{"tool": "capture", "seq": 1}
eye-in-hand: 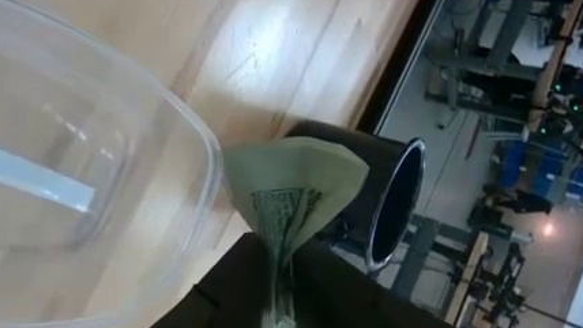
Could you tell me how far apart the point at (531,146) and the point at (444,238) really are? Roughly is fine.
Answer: 1.3 m
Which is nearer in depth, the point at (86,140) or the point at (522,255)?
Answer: The point at (86,140)
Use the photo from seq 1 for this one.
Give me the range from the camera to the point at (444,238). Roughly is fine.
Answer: 2.9 m
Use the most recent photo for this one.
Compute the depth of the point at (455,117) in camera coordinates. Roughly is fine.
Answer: 3.3 m
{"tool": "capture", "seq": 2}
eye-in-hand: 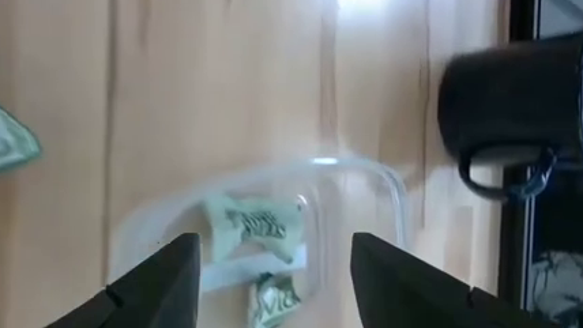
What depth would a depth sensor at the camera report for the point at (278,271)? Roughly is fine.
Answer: 0.2 m
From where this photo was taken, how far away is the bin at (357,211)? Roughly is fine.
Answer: 0.3 m
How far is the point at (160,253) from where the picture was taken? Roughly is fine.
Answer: 0.1 m
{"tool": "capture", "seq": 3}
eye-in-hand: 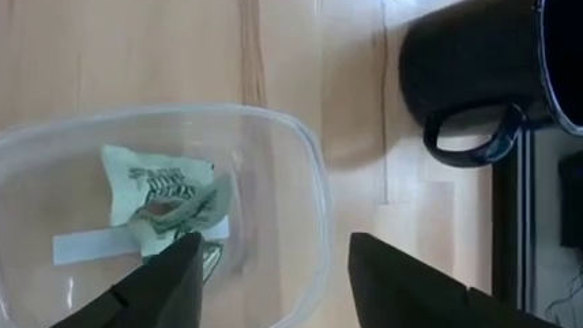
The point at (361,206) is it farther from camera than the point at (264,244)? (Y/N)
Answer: Y
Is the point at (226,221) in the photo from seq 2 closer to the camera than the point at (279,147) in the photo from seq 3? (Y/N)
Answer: Y
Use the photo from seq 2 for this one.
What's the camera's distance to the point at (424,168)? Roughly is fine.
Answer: 0.3 m
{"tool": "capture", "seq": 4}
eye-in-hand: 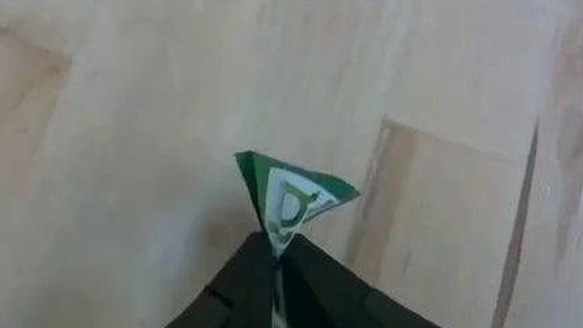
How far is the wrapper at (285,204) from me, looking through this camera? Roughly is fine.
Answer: 0.1 m
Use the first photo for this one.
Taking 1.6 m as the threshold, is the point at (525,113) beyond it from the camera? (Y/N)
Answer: Y
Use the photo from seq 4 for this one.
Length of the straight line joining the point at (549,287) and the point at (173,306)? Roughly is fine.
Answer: 0.1 m
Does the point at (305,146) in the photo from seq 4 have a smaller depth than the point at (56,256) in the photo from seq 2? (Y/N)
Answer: Y
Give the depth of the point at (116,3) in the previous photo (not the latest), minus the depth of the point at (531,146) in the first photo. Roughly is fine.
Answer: -3.4 m
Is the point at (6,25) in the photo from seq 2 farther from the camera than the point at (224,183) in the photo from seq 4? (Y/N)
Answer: Y
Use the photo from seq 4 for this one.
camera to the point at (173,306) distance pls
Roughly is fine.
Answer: 0.1 m
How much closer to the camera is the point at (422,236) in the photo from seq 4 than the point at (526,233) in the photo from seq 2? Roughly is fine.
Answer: 0.3 m
